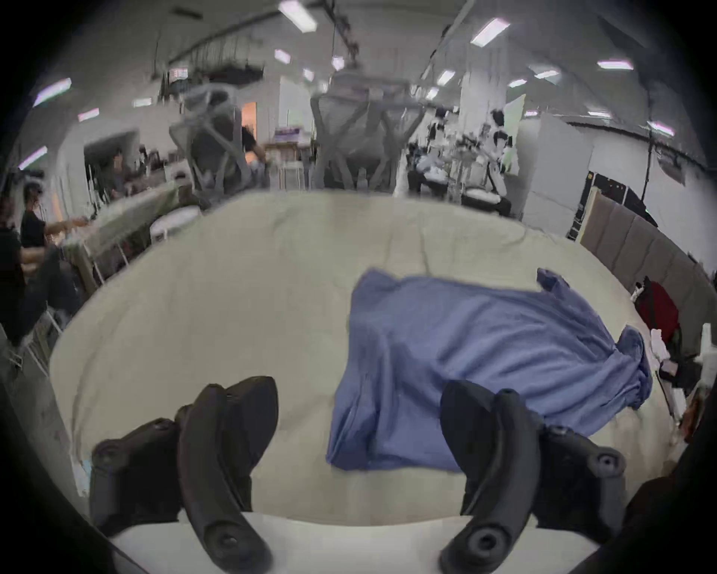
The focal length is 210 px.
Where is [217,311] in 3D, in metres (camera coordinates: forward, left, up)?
(0.309, 0.240, -0.040)

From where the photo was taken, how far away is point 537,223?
233.3 cm

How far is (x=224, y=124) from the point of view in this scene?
31.20 inches

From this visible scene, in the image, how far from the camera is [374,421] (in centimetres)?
19.7

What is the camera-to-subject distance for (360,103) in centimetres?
64.4

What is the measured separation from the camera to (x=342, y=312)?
1.068 feet

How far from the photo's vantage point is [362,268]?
1.396 ft

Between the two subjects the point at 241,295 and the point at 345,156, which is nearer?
the point at 241,295

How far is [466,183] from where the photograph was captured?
10.043 ft

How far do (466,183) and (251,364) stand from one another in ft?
12.86

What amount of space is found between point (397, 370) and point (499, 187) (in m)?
3.15

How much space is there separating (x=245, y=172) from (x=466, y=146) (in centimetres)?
287.4

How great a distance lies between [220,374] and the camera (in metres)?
0.22

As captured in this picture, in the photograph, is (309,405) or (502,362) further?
(502,362)

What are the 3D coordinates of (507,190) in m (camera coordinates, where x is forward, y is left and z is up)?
(2.780, -2.497, 1.637)

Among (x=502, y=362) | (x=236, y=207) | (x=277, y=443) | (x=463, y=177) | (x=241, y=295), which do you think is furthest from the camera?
(x=463, y=177)

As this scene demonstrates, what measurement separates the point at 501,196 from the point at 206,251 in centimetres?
322.6

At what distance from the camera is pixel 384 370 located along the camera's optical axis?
242 millimetres

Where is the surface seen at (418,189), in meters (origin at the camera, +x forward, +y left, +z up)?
(3.255, -1.004, 1.647)

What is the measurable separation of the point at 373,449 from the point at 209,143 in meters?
1.49

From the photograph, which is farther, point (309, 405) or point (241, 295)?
point (241, 295)

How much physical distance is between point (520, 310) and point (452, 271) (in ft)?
0.56

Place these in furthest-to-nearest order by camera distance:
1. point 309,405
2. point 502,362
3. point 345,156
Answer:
1. point 345,156
2. point 502,362
3. point 309,405
